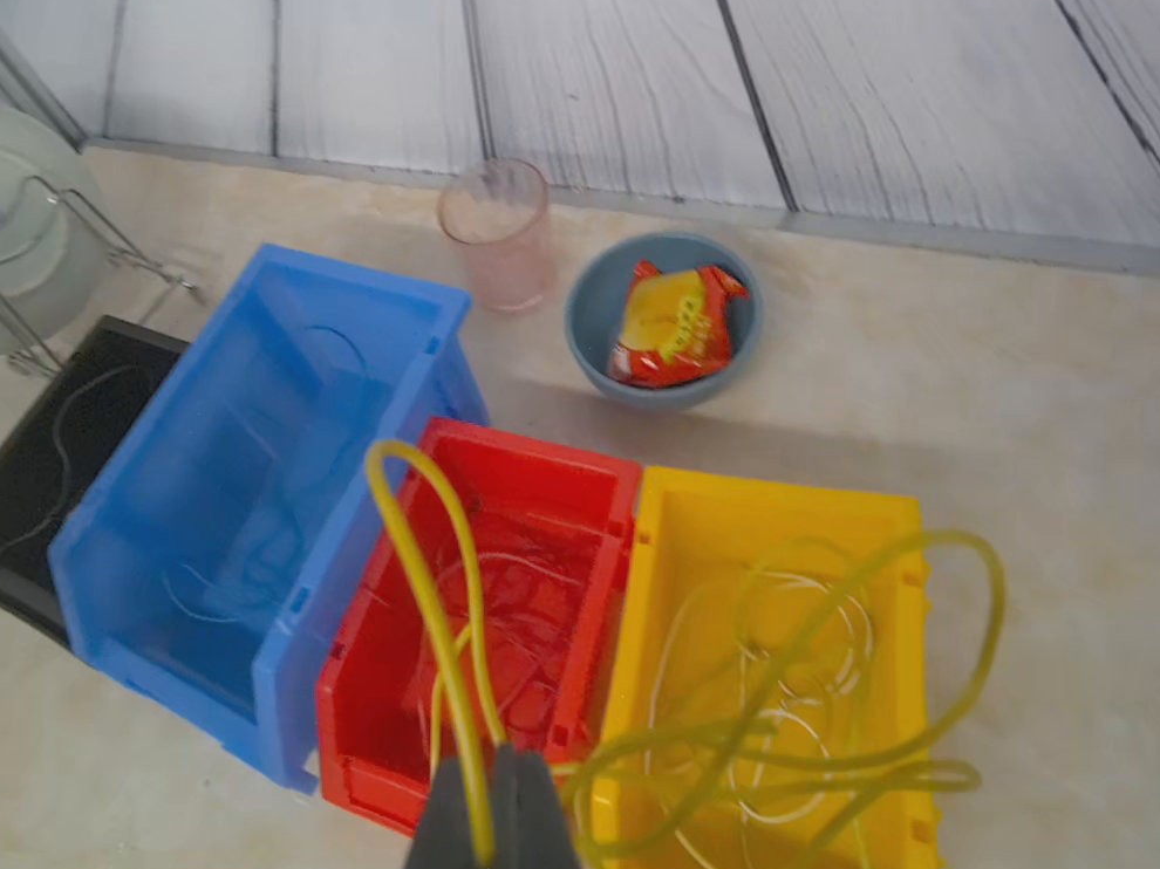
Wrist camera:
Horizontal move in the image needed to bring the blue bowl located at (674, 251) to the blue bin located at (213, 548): left.
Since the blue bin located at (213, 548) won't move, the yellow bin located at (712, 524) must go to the left in the image to meet it.
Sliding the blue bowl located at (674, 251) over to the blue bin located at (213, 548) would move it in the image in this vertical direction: down.
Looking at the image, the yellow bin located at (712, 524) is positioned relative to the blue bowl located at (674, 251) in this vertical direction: down.
